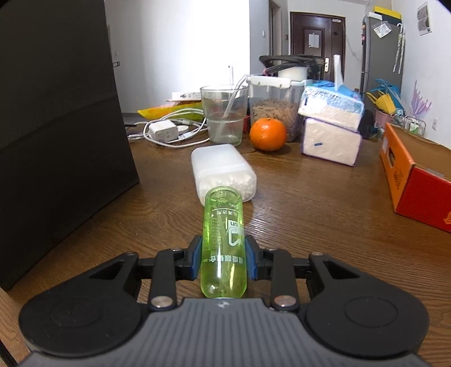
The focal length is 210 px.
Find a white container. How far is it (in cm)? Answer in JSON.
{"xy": [216, 165], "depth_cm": 23.8}
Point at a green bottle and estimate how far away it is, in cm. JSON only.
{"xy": [223, 268], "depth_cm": 12.2}
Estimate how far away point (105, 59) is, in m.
0.19
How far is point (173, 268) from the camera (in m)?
0.08
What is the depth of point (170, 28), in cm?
233.4
